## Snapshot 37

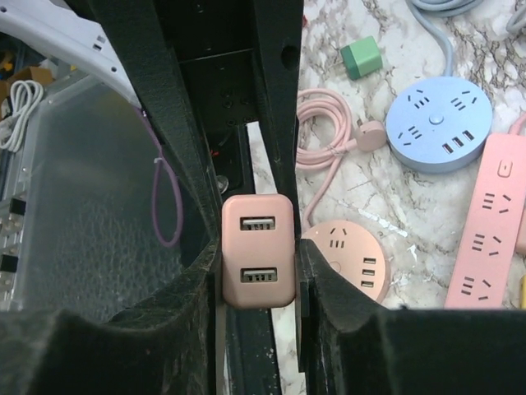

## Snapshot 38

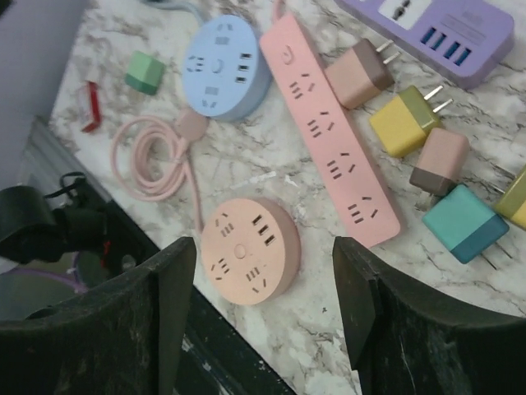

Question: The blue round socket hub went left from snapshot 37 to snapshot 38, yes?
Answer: yes

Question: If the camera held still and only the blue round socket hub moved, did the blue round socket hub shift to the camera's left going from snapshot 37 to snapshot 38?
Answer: yes

